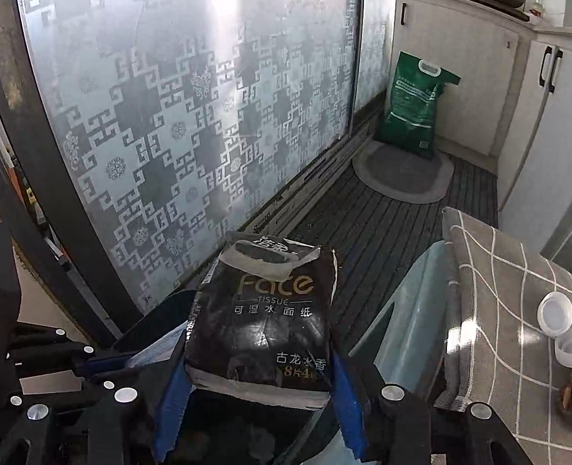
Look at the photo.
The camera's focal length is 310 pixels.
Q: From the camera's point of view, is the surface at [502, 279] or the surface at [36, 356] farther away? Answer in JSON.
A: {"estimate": "surface at [502, 279]"}
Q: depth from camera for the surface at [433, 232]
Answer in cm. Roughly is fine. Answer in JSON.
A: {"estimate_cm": 88}
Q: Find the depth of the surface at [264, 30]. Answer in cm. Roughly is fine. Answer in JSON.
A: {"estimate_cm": 46}
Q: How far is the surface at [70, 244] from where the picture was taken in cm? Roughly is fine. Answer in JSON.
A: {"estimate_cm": 30}
